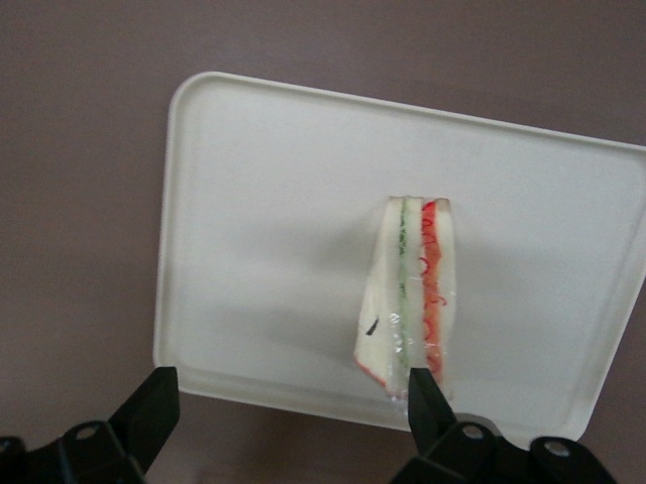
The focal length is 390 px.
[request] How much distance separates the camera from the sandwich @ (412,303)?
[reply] Around 29.2 centimeters.
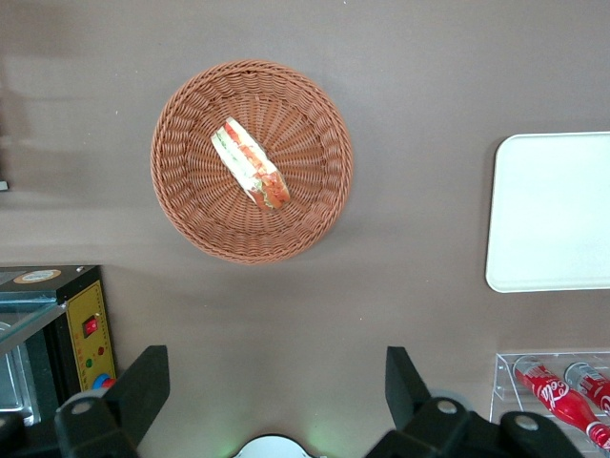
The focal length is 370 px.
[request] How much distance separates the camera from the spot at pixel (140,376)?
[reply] Around 12.4 centimeters.
